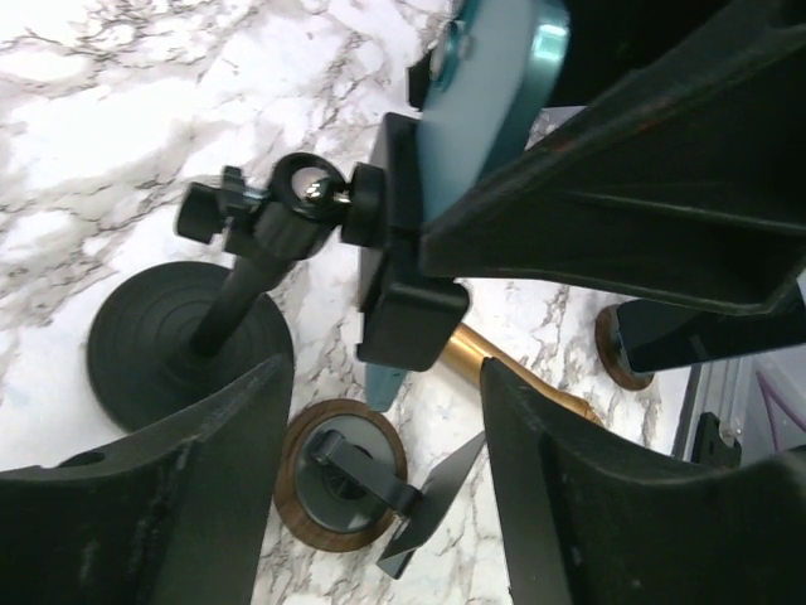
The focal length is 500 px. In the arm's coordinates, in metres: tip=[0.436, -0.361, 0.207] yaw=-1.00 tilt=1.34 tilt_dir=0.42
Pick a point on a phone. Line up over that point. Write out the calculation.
Phone: pixel (499, 51)
Spot straight below the gripper: (385, 370)
Gap right in the picture ≈ -0.014 m, after correcting for the viewing angle (in raw pixels, the point is right of the landing spot)
Gap up in the picture ≈ 0.047 m
Picture right, in the arm's axes = (cos(yaw), sin(yaw)) = (cos(-1.00), sin(-1.00)) = (0.540, -0.841)
Picture up, in the arm's axes = (-sin(yaw), cos(yaw)) = (0.841, 0.540)
Move = gap right · picture right + gap up · picture up = -0.014 · (0.540, -0.841) + 0.047 · (0.841, 0.540) = (0.032, 0.037) m
Target = tip + move = (0.436, -0.361) + (0.032, 0.037) = (0.468, -0.324) m
Distance to move = √(0.032² + 0.037²) = 0.049 m
Lined up before moving (within 0.02 m)? 0.049 ≥ 0.02, so no
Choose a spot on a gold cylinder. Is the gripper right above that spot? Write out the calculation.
Gold cylinder: pixel (466, 352)
Spot straight below the gripper: (385, 370)
Gap right in the picture ≈ 0.150 m
Gap up in the picture ≈ 0.078 m
Picture right, in the arm's axes = (cos(yaw), sin(yaw)) = (cos(-1.00), sin(-1.00)) = (0.540, -0.841)
Picture up, in the arm's axes = (-sin(yaw), cos(yaw)) = (0.841, 0.540)
Move = gap right · picture right + gap up · picture up = 0.150 · (0.540, -0.841) + 0.078 · (0.841, 0.540) = (0.147, -0.084) m
Target = tip + move = (0.436, -0.361) + (0.147, -0.084) = (0.583, -0.445) m
Distance to move = √(0.147² + (-0.084)²) = 0.169 m
Lined up (within 0.02 m)? 0.169 ≥ 0.02, so no
